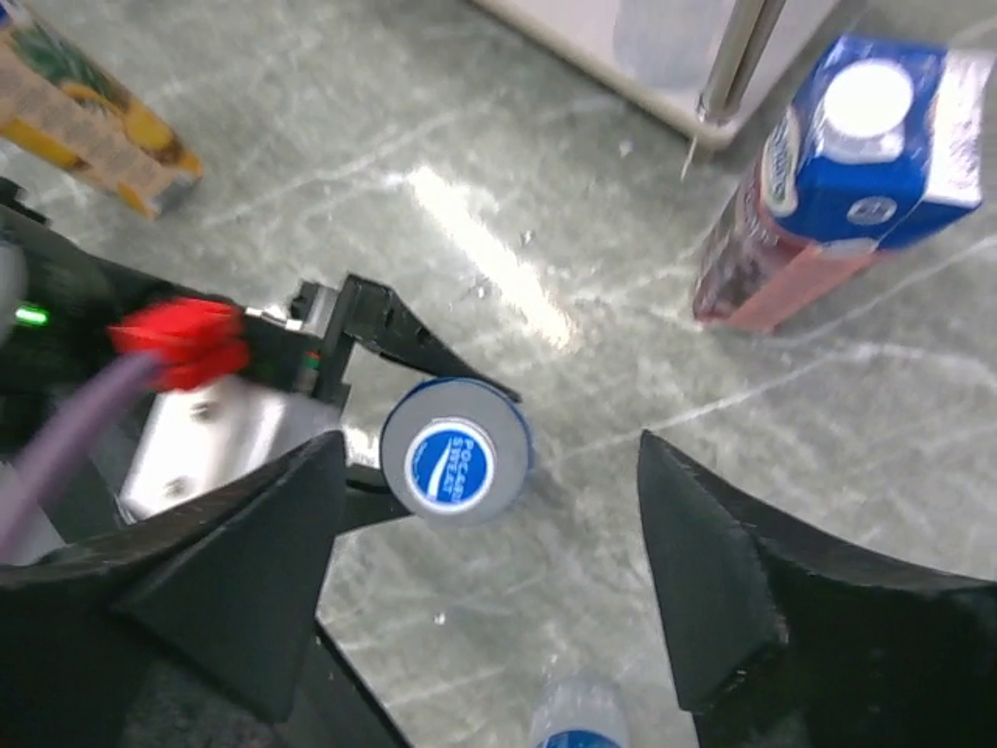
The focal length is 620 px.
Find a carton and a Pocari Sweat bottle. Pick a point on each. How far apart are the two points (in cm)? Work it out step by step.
Carton: pixel (67, 109), depth ≈ 39.6 cm
Pocari Sweat bottle: pixel (580, 716), depth ≈ 36.1 cm
Difference across the image ≈ 50.0 cm
Depth difference = 39.6 - 36.1 = 3.5 cm
Straight-line distance = √(difference across the image² + depth difference²) = √(50.0² + 3.5²) = 50.1 cm
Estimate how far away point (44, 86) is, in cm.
37.7
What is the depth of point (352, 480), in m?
0.253
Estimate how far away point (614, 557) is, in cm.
43.9
